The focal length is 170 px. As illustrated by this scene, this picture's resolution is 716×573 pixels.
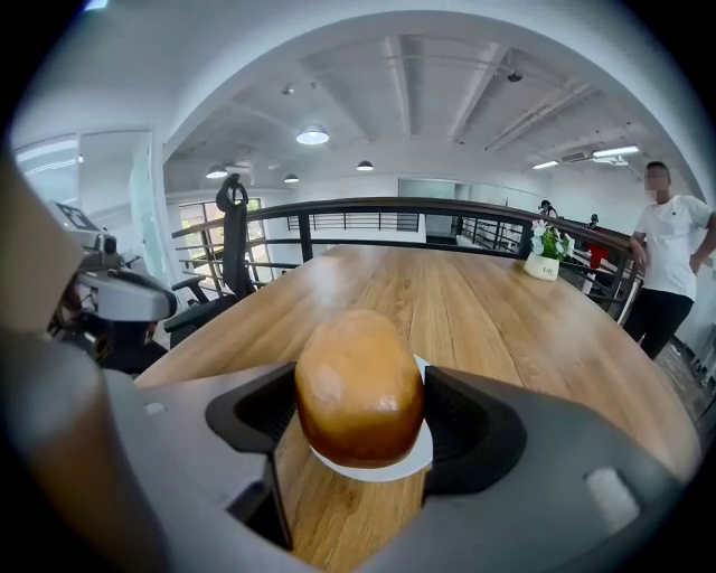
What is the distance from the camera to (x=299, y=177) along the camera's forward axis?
5.534 m

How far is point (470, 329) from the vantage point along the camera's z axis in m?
0.250

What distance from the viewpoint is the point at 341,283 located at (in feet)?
1.376

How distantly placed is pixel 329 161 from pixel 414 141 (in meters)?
2.940

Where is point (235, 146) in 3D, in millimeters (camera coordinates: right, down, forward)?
(-3643, -3999, 3397)

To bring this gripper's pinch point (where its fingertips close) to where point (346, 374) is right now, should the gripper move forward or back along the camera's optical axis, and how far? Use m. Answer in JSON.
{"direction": "back", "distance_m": 0.042}

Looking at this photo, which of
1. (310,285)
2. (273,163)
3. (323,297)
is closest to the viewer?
(323,297)

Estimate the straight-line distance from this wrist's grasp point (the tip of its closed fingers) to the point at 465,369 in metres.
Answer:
0.171

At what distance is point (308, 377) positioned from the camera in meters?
0.067

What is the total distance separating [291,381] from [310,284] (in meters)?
0.365

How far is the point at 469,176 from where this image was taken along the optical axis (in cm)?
457.1

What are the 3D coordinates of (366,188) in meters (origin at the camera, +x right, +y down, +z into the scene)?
(0.192, -3.417, 5.601)

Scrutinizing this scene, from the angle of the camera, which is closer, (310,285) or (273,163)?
(310,285)

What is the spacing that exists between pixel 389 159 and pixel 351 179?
148.7 cm

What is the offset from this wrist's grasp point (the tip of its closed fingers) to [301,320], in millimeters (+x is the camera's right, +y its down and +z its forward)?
(-99, 13, 182)

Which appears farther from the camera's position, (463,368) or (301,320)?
(301,320)

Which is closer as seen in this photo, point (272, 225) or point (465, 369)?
point (465, 369)

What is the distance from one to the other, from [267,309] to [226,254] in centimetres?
73.7

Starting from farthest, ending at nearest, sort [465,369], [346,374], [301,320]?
[301,320] → [465,369] → [346,374]

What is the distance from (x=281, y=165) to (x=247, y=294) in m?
6.491

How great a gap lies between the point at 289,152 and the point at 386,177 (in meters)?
3.473

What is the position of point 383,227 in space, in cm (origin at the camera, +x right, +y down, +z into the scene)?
(80.1, -202.5, 591.5)

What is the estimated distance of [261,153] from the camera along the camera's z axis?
419.0 centimetres

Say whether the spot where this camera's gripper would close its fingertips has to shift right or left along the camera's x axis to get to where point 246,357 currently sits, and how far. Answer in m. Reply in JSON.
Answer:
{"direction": "left", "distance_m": 0.158}

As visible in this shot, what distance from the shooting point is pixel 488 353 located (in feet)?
0.661

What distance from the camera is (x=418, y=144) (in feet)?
14.479

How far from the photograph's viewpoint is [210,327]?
0.258 m
